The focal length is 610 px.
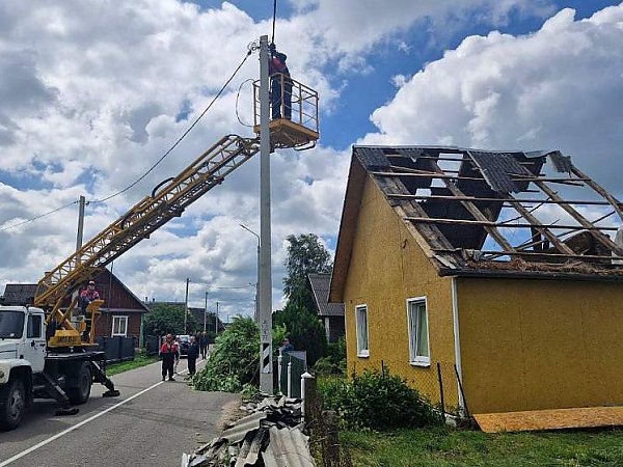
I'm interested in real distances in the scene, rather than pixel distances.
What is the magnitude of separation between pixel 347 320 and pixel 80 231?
39.8ft

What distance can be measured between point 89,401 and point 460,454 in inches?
427

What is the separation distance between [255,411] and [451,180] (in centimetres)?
705

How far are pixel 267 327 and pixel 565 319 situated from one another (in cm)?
604

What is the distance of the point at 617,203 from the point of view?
1386cm

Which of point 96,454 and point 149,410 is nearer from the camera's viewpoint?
point 96,454

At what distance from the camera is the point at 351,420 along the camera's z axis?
406 inches

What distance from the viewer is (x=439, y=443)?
892 centimetres

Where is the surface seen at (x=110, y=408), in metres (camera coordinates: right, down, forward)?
(-4.79, 4.18, 14.21)

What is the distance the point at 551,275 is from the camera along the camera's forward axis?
1087 centimetres

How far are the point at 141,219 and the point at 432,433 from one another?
10978 millimetres

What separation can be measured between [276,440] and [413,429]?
134 inches

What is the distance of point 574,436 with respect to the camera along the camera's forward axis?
935 cm

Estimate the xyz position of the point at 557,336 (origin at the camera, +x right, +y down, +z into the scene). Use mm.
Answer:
(4243, 1794, 10995)

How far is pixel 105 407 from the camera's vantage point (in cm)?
1441

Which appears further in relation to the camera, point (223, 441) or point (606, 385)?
point (606, 385)

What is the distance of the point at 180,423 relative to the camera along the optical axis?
12123 mm

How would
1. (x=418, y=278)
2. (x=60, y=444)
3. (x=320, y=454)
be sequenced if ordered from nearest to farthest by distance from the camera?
(x=320, y=454)
(x=60, y=444)
(x=418, y=278)

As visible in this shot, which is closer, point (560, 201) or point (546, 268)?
point (546, 268)

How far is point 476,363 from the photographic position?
34.5 feet

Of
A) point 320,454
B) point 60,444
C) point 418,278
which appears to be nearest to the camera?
point 320,454

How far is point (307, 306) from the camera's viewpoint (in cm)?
3567

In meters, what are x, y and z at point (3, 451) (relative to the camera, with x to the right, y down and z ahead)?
(-4.73, 3.37, 9.03)
